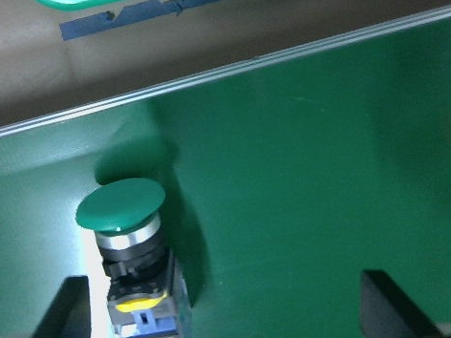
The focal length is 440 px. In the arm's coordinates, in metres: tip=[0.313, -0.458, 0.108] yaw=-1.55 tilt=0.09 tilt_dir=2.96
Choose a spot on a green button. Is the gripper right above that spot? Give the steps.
Green button: pixel (120, 204)
Spot straight below the gripper: (216, 224)
Offset right in the image ≈ -0.040 m
Offset up in the image ≈ 0.020 m
Image right, in the arm's axes = (cos(yaw), sin(yaw)) = (cos(-1.55), sin(-1.55)) = (0.021, -1.000)
Image up, in the arm's axes = (-sin(yaw), cos(yaw)) = (1.000, 0.021)
Move = offset right * image right + offset up * image up = -0.040 * (0.021, -1.000) + 0.020 * (1.000, 0.021) = (0.019, 0.040) m
New position = tip + move = (0.313, -0.458) + (0.019, 0.040) = (0.332, -0.418) m
Distance to move = sqrt(0.019^2 + 0.040^2) = 0.044 m
Lined up (within 0.02 m)? 0.044 >= 0.02, so no
